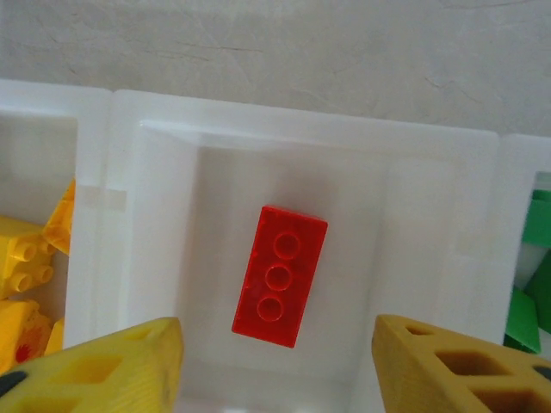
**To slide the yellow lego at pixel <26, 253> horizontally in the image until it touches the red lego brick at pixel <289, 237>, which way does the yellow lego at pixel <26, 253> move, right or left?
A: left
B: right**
B

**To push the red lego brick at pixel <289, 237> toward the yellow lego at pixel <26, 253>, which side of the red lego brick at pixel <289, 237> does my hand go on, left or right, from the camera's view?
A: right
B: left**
A

